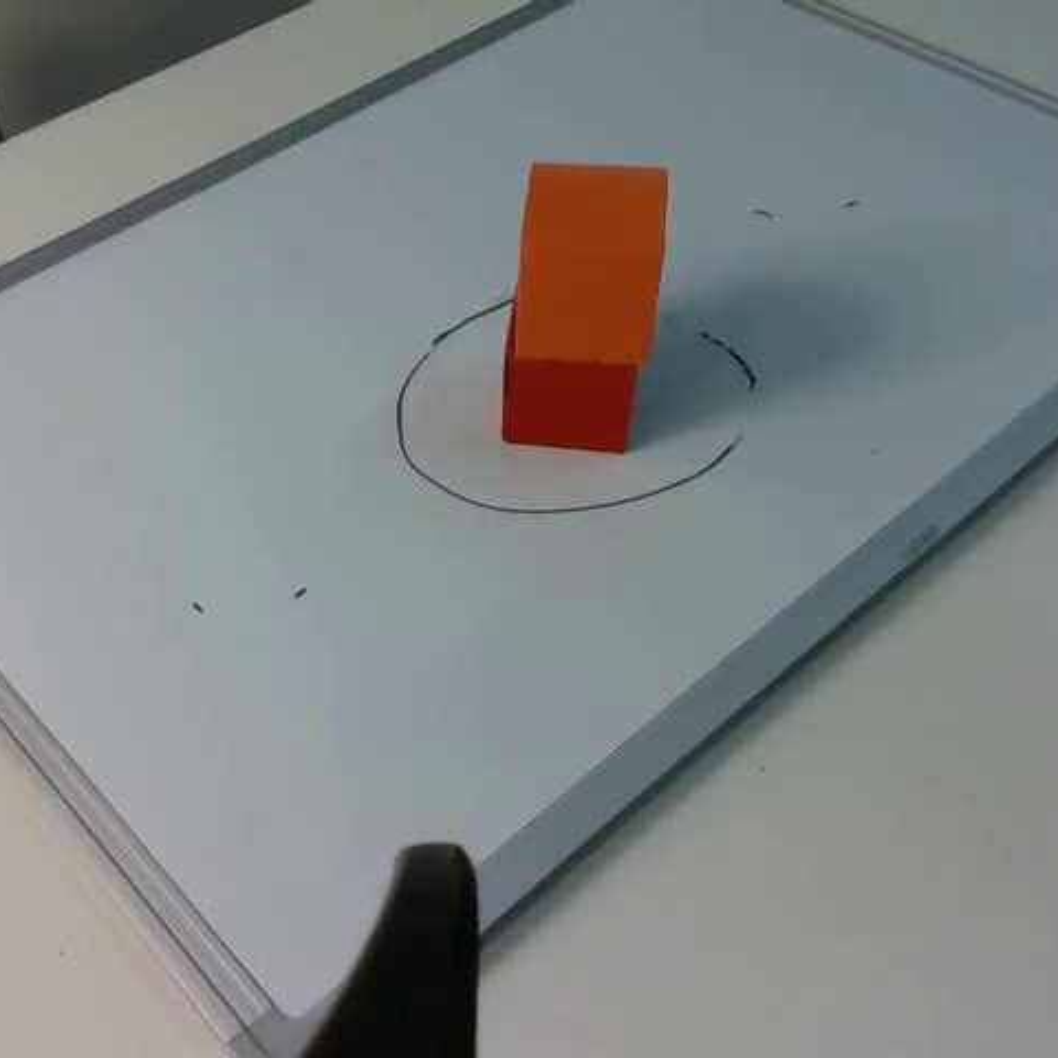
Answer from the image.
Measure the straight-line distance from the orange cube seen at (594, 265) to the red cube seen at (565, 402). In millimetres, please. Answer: 60
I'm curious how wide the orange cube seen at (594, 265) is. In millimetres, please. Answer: 52
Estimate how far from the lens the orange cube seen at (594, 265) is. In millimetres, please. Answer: 476
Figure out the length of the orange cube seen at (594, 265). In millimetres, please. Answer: 108
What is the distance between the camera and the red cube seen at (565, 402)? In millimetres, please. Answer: 518
